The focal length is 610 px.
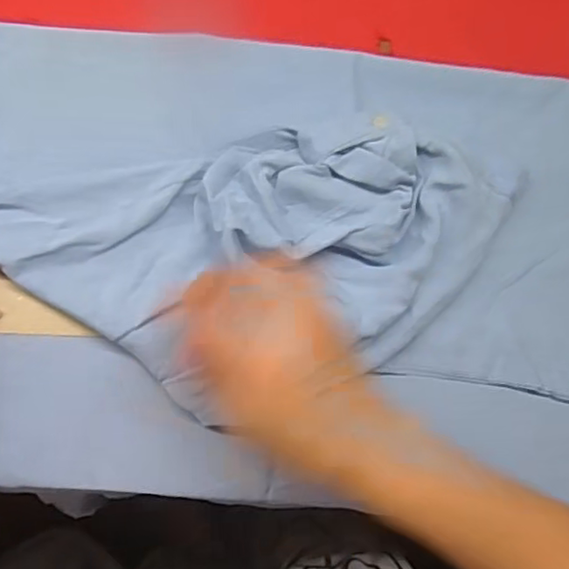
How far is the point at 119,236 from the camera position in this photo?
0.391 meters

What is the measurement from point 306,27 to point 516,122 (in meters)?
0.184

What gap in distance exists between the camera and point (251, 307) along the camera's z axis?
327mm

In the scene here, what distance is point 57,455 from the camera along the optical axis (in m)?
0.369

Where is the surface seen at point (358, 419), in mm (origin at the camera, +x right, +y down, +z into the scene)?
(36, 71, 312)

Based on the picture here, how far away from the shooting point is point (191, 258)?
0.394m

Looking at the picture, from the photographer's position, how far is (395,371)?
402mm

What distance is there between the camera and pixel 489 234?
426 mm

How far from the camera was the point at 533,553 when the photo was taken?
0.958ft

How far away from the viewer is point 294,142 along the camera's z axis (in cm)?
41.7

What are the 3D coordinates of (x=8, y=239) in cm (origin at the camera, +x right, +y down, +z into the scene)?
(-17.1, -2.6, 36.6)

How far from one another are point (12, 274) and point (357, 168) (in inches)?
8.89

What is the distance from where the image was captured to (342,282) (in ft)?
1.326

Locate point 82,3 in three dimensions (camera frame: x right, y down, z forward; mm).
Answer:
(-152, -203, 464)
